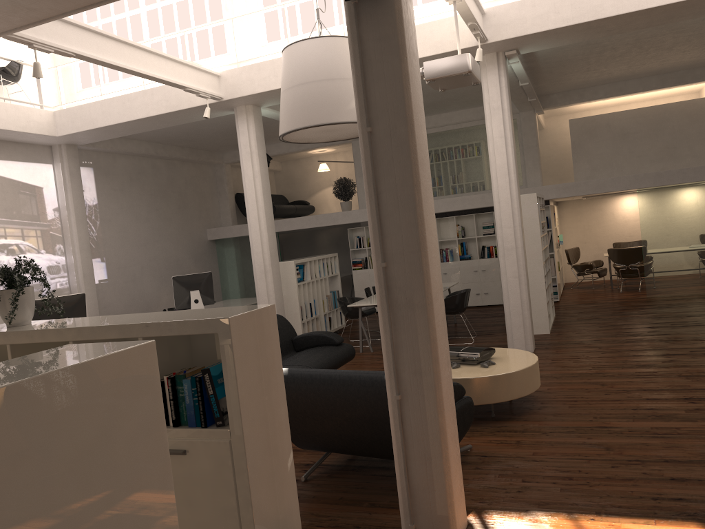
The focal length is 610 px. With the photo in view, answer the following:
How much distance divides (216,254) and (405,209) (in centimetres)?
1564

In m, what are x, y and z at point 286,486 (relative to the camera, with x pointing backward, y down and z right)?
(-3.86, 1.40, -0.42)

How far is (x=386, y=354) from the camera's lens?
14.3 feet

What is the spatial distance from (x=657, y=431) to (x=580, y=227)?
14.2m

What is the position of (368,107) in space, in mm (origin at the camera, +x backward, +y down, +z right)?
(-4263, -1093, 113)

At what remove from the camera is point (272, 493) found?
3689 millimetres

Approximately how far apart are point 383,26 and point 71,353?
9.49ft

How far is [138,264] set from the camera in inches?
623

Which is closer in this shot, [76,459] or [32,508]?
[32,508]

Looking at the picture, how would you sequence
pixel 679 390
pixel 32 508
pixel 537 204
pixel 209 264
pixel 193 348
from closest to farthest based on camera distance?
1. pixel 32 508
2. pixel 193 348
3. pixel 679 390
4. pixel 537 204
5. pixel 209 264

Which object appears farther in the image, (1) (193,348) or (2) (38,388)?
(1) (193,348)

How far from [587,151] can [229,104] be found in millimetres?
9626

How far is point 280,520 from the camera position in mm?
3750

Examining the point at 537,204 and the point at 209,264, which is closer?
the point at 537,204

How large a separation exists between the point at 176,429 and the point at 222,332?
27.2 inches

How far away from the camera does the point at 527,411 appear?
7202 mm

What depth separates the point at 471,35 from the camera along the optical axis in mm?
9412

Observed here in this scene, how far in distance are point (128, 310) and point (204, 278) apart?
2.87m

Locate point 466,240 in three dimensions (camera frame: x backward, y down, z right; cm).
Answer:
(-1670, -65, 312)

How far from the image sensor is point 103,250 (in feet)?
48.4

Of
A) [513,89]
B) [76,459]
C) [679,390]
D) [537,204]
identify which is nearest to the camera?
[76,459]

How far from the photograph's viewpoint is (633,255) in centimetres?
1583

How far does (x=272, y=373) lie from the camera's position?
381 cm
